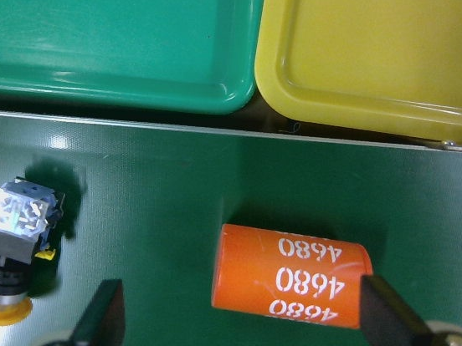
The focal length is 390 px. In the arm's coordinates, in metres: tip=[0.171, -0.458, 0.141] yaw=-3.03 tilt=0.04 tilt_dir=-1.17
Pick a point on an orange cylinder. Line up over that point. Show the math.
Orange cylinder: at (272, 274)
Spot straight below the gripper: (233, 247)
Gap right in the picture ≈ 0.020 m
Gap up in the picture ≈ -0.013 m
Picture right, in the arm's axes = (cos(yaw), sin(yaw)) = (cos(-3.03), sin(-3.03)) = (-0.994, -0.111)
Picture up, in the arm's axes = (-sin(yaw), cos(yaw)) = (0.111, -0.994)
Move = gap right × picture right + gap up × picture up = 0.020 × (-0.994, -0.111) + (-0.013) × (0.111, -0.994) = (-0.021, 0.011) m
New position = tip + move = (0.171, -0.458) + (-0.021, 0.011) = (0.150, -0.447) m
Distance to move = √((-0.021)² + 0.011²) = 0.024 m
Lined up before moving (within 0.02 m)? 0.024 ≥ 0.02, so no
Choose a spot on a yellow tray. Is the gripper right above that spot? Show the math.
Yellow tray: at (367, 45)
Spot straight below the gripper: (233, 247)
Gap right in the picture ≈ 0.105 m
Gap up in the picture ≈ 0.120 m
Picture right, in the arm's axes = (cos(yaw), sin(yaw)) = (cos(-3.03), sin(-3.03)) = (-0.994, -0.111)
Picture up, in the arm's axes = (-sin(yaw), cos(yaw)) = (0.111, -0.994)
Move = gap right × picture right + gap up × picture up = 0.105 × (-0.994, -0.111) + 0.120 × (0.111, -0.994) = (-0.091, -0.131) m
New position = tip + move = (0.171, -0.458) + (-0.091, -0.131) = (0.080, -0.589) m
Distance to move = √((-0.091)² + (-0.131)²) = 0.160 m
Lined up (within 0.02 m)? 0.160 ≥ 0.02, so no
